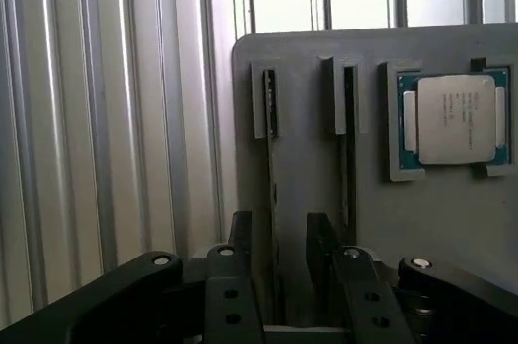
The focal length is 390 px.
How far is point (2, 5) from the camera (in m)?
0.202
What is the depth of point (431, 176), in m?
0.198
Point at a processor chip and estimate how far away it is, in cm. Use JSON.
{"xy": [457, 127], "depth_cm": 18.3}
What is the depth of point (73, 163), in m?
0.206
